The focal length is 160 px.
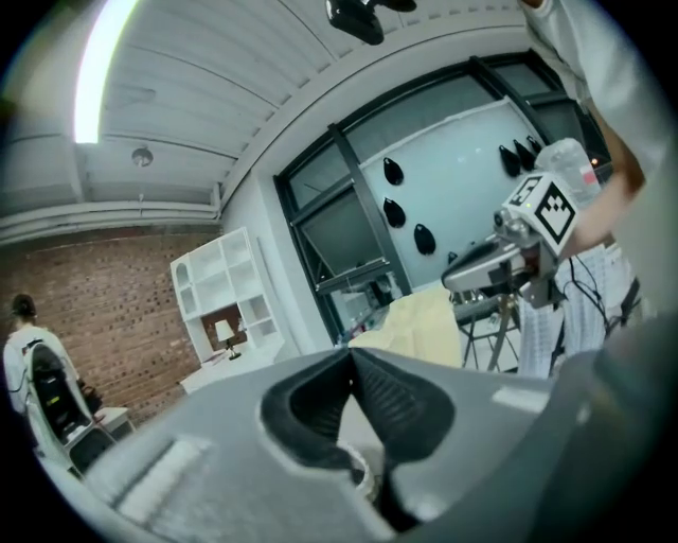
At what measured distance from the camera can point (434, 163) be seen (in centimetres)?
105.5

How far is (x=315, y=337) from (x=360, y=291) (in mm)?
664

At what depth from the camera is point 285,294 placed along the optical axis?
1495mm

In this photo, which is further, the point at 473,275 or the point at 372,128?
the point at 372,128

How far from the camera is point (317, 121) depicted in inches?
48.10

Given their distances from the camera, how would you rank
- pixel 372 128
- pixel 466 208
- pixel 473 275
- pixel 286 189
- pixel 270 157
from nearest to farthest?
pixel 473 275 < pixel 466 208 < pixel 372 128 < pixel 270 157 < pixel 286 189

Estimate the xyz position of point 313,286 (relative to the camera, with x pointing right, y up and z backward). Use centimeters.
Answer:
(-35.1, -20.9, -165.3)

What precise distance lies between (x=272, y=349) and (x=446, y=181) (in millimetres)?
1932

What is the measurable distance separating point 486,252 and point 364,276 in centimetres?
120.8

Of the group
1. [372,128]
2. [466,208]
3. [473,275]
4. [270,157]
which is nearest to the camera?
[473,275]

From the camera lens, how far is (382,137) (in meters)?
1.256

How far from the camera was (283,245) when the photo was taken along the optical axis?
1.553 m

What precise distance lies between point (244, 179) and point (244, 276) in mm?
1219

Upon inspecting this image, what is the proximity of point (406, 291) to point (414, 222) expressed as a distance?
1.833 feet

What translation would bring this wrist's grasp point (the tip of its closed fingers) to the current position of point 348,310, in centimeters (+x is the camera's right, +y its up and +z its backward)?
(1.0, -44.0, -167.6)

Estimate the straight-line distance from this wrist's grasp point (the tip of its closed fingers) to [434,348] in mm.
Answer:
444

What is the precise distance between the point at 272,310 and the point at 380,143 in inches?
72.50

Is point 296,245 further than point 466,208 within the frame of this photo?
Yes

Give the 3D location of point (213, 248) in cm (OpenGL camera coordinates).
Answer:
(-135.5, 18.7, -135.0)

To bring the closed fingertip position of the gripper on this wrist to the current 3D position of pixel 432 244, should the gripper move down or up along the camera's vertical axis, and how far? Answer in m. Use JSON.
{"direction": "up", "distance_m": 0.227}

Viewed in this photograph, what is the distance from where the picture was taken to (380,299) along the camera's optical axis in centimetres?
158.5

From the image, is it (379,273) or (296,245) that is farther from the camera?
(296,245)

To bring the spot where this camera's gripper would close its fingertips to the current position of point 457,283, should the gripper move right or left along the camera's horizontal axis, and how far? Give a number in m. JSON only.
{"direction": "right", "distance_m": 0.137}

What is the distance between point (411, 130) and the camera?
112.6 cm

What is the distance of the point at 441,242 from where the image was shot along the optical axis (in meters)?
1.138

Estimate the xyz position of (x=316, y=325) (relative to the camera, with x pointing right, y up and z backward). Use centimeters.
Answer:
(-30.4, -58.5, -154.1)

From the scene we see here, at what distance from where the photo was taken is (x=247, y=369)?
2.922ft
